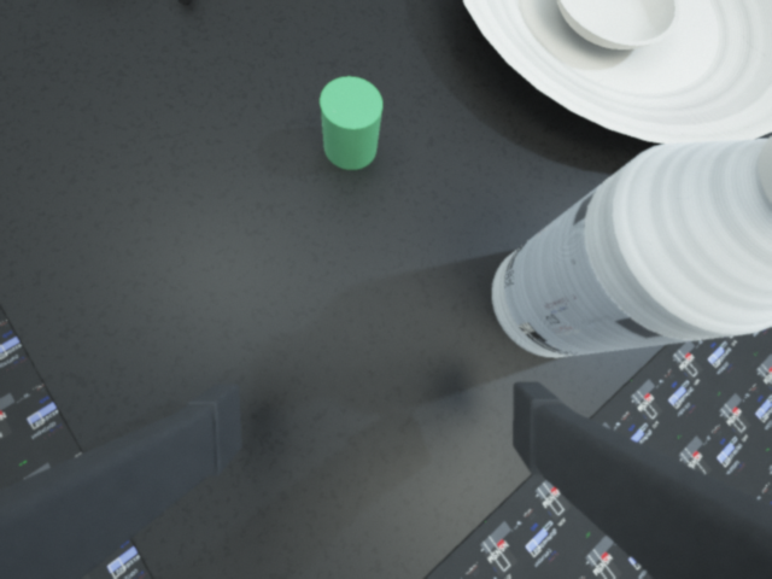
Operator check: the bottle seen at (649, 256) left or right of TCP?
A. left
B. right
B
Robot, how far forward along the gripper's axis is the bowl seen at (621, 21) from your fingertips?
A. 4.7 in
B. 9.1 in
A
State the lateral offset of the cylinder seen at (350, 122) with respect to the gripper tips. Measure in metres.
Left 0.013 m
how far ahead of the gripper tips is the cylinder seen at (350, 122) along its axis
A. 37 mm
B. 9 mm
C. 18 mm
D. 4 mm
A
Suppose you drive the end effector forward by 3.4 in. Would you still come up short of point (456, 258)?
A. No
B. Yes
A
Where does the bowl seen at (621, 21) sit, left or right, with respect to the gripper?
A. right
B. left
A
